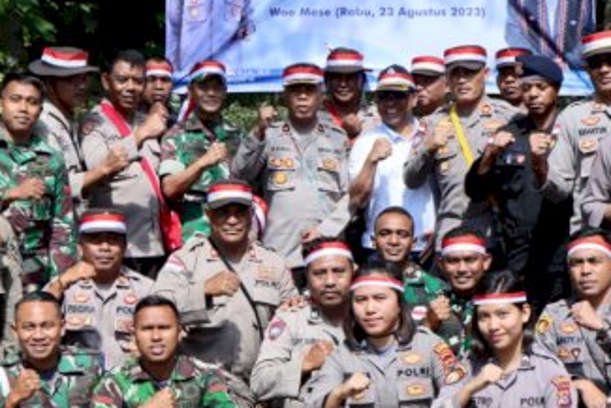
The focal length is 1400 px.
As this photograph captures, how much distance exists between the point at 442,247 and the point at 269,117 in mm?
1449

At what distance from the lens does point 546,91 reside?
6.92m

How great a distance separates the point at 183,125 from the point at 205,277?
3.94 feet

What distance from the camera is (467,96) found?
23.6 ft

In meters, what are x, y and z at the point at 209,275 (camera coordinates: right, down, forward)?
(-0.45, 0.33, 6.53)

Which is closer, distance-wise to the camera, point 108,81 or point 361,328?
point 361,328

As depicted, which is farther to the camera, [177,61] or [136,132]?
[177,61]

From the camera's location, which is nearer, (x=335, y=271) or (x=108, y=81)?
(x=335, y=271)

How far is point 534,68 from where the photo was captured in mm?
6918

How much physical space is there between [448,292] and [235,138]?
1521 millimetres

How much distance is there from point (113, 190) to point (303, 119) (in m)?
1.05

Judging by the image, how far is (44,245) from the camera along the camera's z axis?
22.3 feet

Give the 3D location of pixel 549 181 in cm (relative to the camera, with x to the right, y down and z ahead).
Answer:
(118, -11, 681)

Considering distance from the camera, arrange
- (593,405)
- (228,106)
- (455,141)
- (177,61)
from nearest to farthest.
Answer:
(593,405), (455,141), (177,61), (228,106)

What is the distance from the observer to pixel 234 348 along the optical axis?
6583 millimetres

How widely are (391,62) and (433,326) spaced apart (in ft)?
8.79

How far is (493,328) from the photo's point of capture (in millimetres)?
5757

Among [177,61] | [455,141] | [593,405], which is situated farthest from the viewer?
[177,61]

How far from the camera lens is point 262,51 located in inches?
349

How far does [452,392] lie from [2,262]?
2110 millimetres

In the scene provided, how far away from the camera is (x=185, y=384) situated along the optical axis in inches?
239

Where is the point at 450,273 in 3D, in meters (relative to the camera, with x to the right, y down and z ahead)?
(0.66, 0.32, 6.35)

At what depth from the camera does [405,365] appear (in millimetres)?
6176
